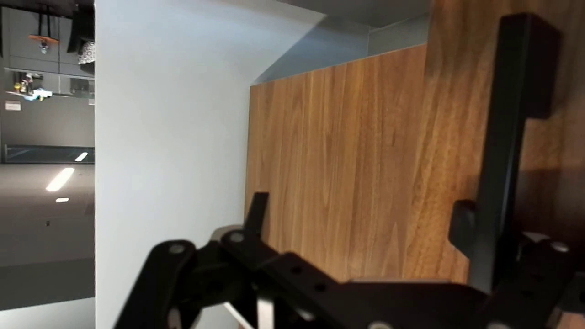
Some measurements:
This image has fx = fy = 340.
Prompt: How far away from the viewer does the point at 301,172 sit?
a) 1.232 meters
b) 0.561 meters
c) 2.708 meters
Response: b) 0.561 meters

Prompt: Give the depth of the point at 188,124 relative to the camera.
a) 1.487 meters
b) 0.364 meters
c) 0.736 meters
Response: c) 0.736 meters

Prompt: From the camera's point of view, is the point at 291,155 or the point at 6,114 farther away?
a) the point at 6,114
b) the point at 291,155
Response: a) the point at 6,114

Prompt: Taking depth into account, what's the distance between the point at 301,172 and the point at 188,124?
a) 0.190 meters
b) 0.317 meters
c) 0.885 meters
d) 0.530 meters
Response: b) 0.317 meters

Prompt: Distance, the point at 29,69 to the point at 6,114?
a) 1.716 meters
b) 0.541 meters
c) 3.055 meters
d) 0.964 meters
Response: d) 0.964 meters

